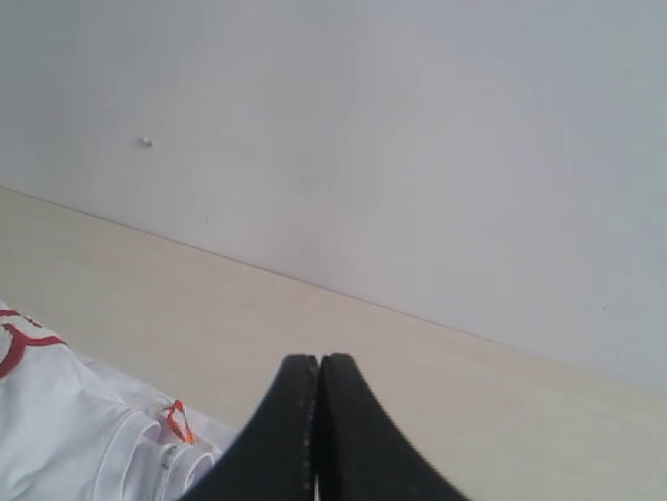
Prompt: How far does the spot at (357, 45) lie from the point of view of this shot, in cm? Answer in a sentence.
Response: The estimated depth of the spot at (357, 45) from the camera is 57.4 centimetres.

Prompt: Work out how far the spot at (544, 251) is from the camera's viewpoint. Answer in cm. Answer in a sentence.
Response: The distance from the camera to the spot at (544, 251) is 60.8 centimetres.

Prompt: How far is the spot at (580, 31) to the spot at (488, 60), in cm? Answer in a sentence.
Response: As the crow flies, the spot at (580, 31) to the spot at (488, 60) is 7.6 centimetres.

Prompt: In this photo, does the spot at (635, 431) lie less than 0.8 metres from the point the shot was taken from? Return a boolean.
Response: True

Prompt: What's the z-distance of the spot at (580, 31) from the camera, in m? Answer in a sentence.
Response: The spot at (580, 31) sits 0.505 metres from the camera.

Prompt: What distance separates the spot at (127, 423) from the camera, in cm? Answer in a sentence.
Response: The spot at (127, 423) has a depth from the camera of 46.1 centimetres.

